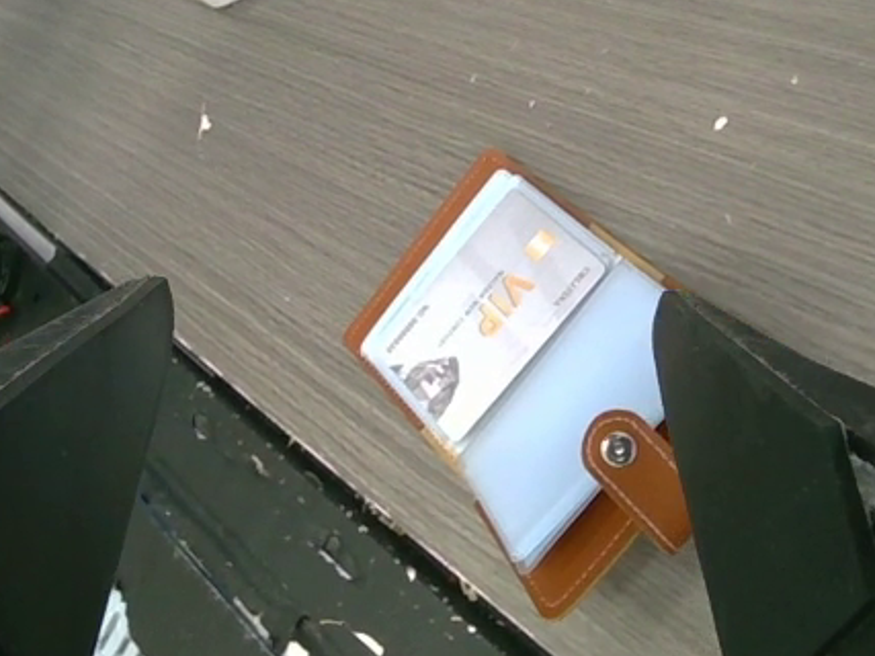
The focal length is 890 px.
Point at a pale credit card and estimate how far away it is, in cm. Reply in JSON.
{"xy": [509, 288], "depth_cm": 33.4}
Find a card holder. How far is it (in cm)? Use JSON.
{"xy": [623, 464], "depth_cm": 24.6}
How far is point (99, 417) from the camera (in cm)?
12.0
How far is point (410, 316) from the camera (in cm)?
35.3
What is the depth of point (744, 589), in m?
0.109
